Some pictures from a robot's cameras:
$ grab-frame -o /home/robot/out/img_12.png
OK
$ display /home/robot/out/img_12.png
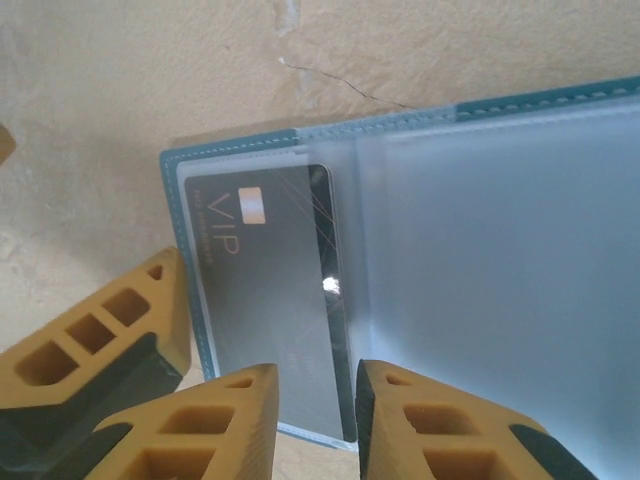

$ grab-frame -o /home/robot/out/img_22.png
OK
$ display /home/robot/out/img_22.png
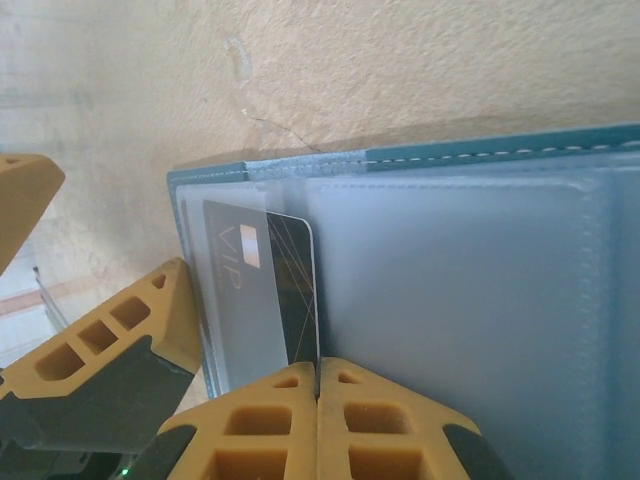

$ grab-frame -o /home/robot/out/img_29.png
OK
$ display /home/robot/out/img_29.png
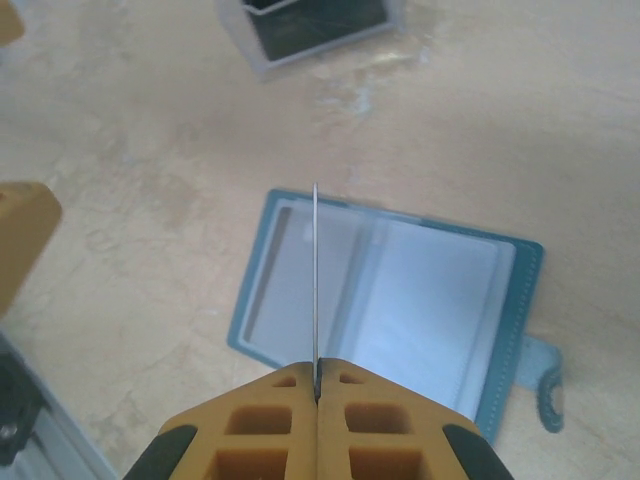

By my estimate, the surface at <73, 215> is 371 mm from the camera.
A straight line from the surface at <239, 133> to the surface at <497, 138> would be 171 mm long.
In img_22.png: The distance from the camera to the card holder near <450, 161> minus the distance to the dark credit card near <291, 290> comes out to -36 mm.
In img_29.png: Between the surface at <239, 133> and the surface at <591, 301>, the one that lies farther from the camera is the surface at <239, 133>.
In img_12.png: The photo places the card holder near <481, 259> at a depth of 89 mm.
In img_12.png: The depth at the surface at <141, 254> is 167 mm.
